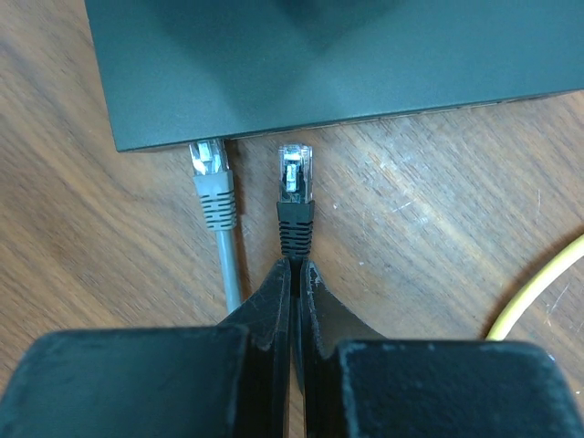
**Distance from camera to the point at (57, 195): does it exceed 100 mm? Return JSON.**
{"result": true}

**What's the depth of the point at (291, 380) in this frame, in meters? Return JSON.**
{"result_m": 0.164}

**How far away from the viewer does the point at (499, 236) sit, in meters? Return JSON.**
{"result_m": 0.149}

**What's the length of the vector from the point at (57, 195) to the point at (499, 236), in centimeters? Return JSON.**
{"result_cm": 18.7}

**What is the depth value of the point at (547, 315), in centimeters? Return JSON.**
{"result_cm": 15.5}

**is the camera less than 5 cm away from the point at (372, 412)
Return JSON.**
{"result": true}

